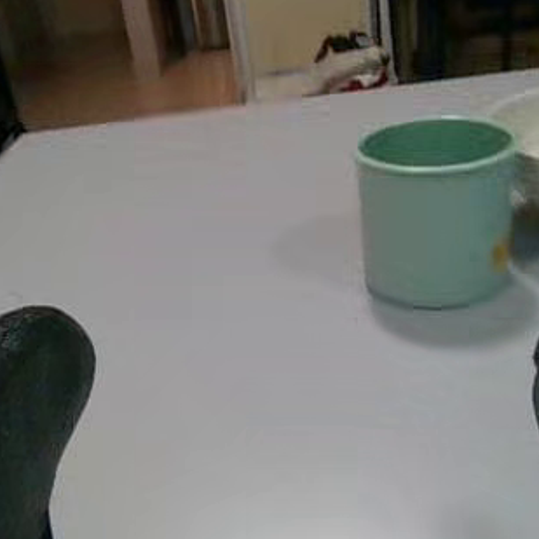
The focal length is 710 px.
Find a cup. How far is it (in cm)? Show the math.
Location: (438, 211)
Opposite edges: (360, 212), (513, 212)
Span in pixels = 513 - 360 = 153 px
True span ≈ 7.6 cm
Depth = focal length · true span / span in pixels = 710 · 7.6 / 153 = 35.3 cm
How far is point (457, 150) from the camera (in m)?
0.388
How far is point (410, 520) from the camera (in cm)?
26.0
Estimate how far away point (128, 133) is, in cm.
75.4
